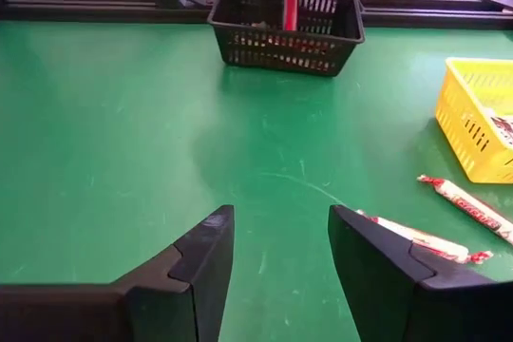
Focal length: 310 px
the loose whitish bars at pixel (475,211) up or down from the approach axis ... down
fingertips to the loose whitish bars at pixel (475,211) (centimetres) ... 19.9
